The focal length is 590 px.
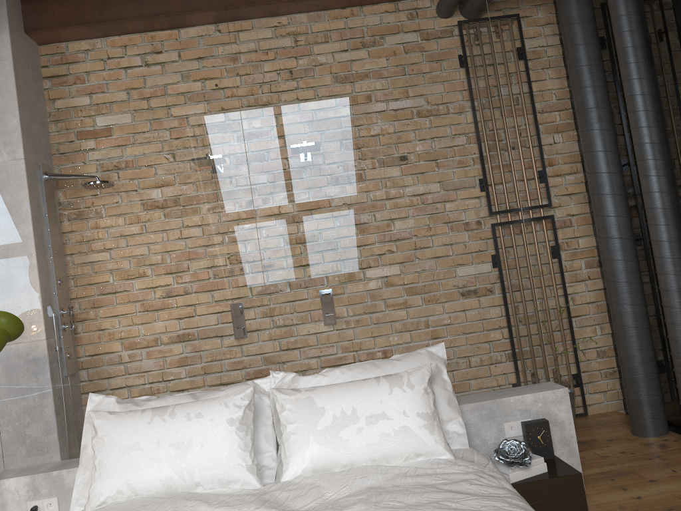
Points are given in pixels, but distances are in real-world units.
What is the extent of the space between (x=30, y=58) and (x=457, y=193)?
2.35 meters

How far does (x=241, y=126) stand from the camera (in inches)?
123

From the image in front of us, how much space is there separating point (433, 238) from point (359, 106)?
80 centimetres

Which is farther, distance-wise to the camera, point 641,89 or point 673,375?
point 673,375

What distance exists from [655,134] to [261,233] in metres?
2.12

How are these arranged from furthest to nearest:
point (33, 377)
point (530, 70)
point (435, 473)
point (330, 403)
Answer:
1. point (530, 70)
2. point (33, 377)
3. point (330, 403)
4. point (435, 473)

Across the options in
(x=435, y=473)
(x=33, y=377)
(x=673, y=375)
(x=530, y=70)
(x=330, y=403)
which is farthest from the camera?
(x=530, y=70)

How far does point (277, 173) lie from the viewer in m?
3.10

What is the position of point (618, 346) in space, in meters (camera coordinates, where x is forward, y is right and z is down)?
(3.60, 1.70, 0.55)

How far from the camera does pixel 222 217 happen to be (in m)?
3.08

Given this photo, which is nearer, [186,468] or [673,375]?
[186,468]

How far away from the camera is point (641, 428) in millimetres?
3514

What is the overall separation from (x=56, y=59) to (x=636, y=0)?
3079 mm

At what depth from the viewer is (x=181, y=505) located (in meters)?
2.18

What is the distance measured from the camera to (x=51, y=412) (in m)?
2.97

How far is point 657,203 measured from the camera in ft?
10.1

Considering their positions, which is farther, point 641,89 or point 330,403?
point 641,89

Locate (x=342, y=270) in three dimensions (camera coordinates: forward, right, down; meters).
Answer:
(3.09, 0.01, 0.08)

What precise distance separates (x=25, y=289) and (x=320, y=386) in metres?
1.62

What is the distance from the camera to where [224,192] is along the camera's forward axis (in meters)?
3.09

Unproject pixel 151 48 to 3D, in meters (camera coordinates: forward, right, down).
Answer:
(3.12, -1.00, -1.09)

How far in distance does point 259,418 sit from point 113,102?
5.88ft

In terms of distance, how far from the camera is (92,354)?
9.84 feet
